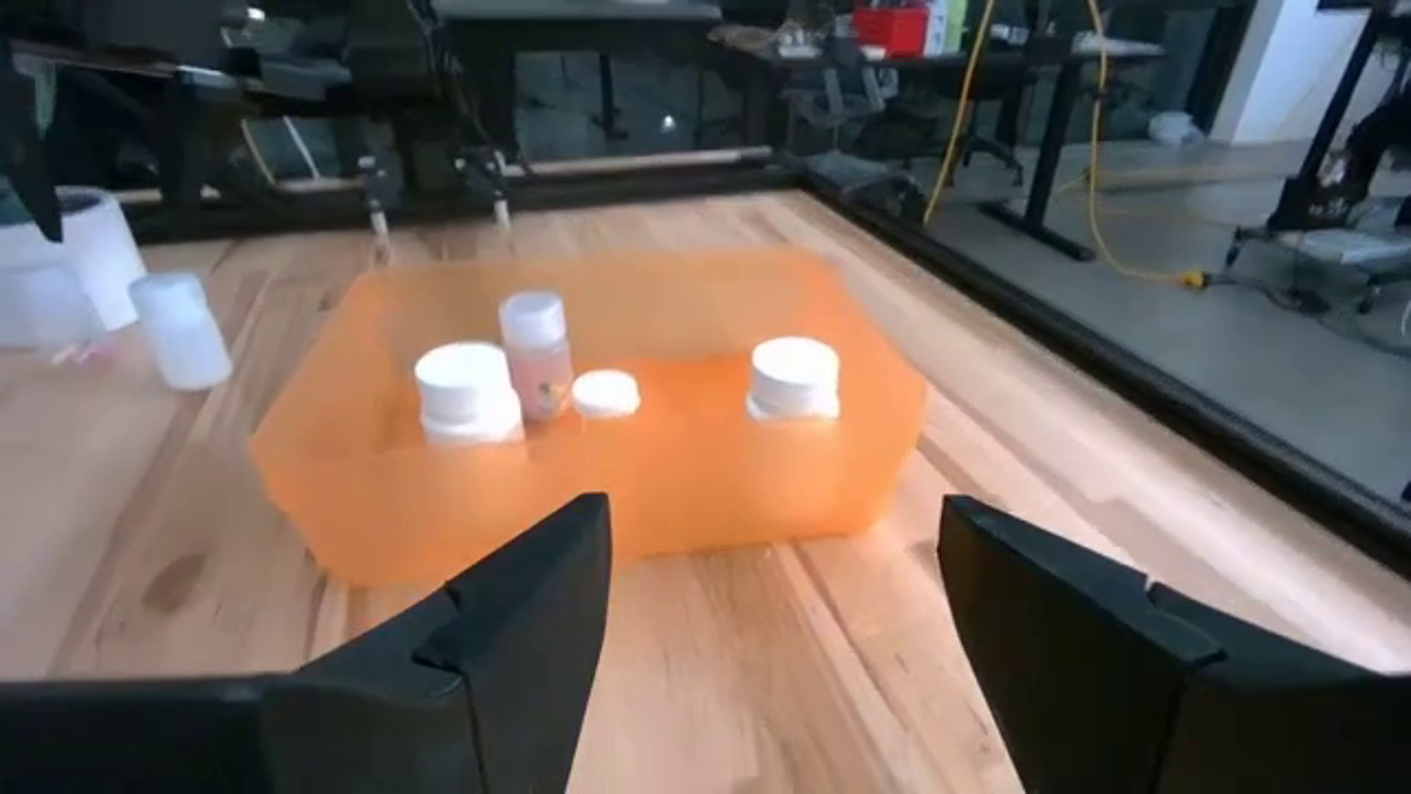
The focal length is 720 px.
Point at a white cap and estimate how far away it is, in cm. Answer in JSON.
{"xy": [605, 387], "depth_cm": 28.5}
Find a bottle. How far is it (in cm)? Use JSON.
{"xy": [532, 309], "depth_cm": 34.9}
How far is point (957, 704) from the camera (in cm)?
24.1
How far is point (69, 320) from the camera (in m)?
0.442
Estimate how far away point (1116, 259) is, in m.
3.005
